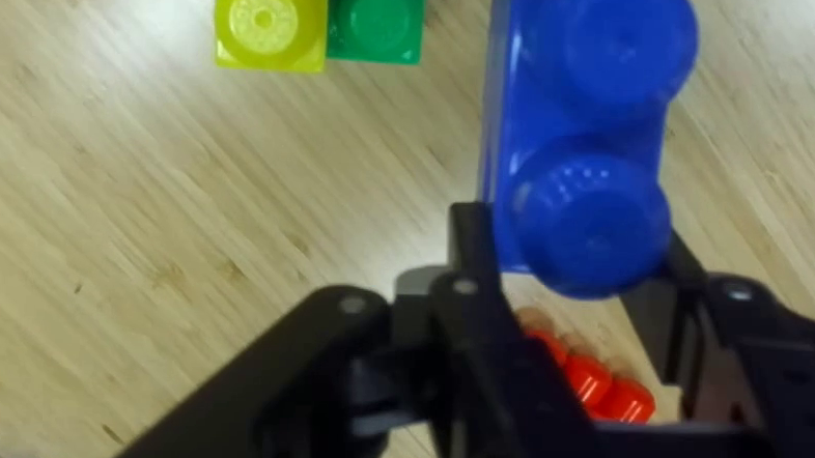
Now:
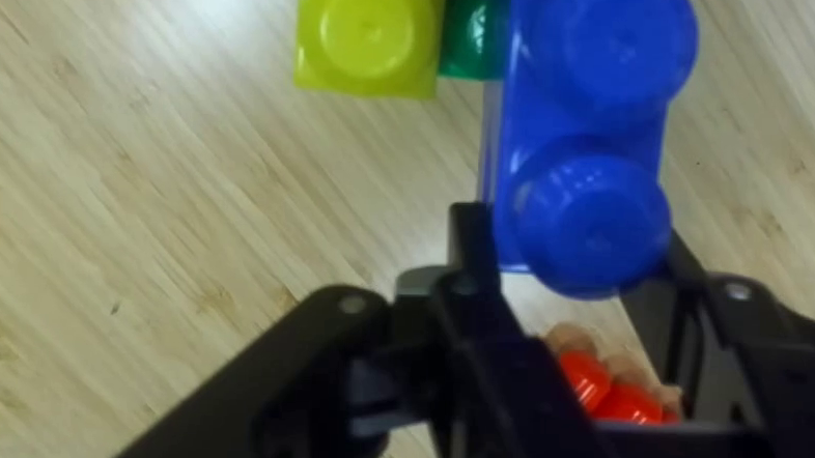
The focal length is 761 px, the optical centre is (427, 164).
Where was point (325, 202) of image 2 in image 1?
[262, 183]
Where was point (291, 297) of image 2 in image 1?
[238, 272]
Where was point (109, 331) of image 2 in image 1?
[73, 308]
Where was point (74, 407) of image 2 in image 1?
[43, 381]
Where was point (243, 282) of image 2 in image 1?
[192, 258]
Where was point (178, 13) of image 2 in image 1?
[124, 22]
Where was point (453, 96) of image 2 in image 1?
[369, 85]
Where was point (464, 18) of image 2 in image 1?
[346, 10]
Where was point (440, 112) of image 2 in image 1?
[358, 99]
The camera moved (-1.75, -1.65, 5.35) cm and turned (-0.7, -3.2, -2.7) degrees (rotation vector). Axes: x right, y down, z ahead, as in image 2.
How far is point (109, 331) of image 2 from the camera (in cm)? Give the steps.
Match in image 1: (73, 308)
Lens distortion: small
With the camera's turn undone = (73, 308) rotated by (0.7, 3.2, 2.7) degrees = (118, 280)
Disparity in y = 280 − 331 = -51 px
Pixels from centre = 280 − 164 = 116 px
Depth = (focal length × move down − pixels from centre × move ahead) ÷ disparity = (761 × (-1.65) − 116 × 5.35) ÷ (-51) = (-1255.65 − 620.6) ÷ (-51) = -1876.25 ÷ (-51) = 36.8 cm
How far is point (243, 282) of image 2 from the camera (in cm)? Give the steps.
Match in image 1: (192, 258)
Lens distortion: small
With the camera's turn undone = (192, 258) rotated by (0.7, 3.2, 2.7) degrees = (234, 237)
Disparity in y = 237 − 282 = -45 px
Pixels from centre = 237 − 164 = 73 px
Depth = (focal length × move down − pixels from centre × move ahead) ÷ disparity = (761 × (-1.65) − 73 × 5.35) ÷ (-45) = (-1255.65 − 390.55) ÷ (-45) = -1646.2 ÷ (-45) = 36.6 cm
